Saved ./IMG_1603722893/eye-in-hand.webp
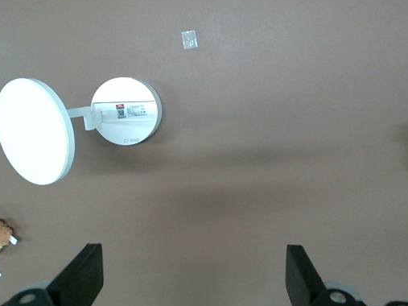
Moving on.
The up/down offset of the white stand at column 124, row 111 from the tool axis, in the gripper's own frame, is 3 in up.
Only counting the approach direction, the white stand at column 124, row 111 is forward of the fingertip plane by 15 in.
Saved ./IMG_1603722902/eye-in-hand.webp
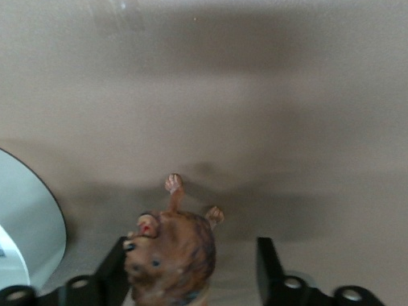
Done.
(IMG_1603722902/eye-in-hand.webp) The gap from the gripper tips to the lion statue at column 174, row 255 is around 2 in.
